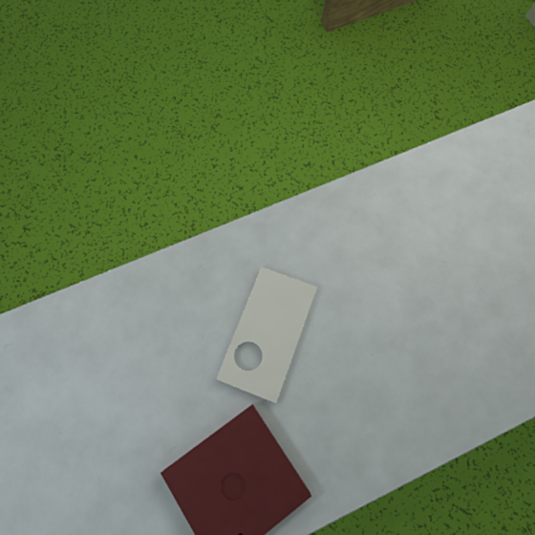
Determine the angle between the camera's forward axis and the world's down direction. about 17°
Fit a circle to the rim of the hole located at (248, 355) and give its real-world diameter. about 5.0 cm
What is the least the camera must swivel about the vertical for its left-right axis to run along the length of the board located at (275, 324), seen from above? about 69°
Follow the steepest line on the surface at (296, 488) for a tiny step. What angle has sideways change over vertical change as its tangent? about 90°
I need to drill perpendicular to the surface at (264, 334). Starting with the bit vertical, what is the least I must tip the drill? about 0°
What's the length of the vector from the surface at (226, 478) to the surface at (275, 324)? about 26.0 cm
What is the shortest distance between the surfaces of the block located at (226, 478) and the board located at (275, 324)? about 1.5 cm
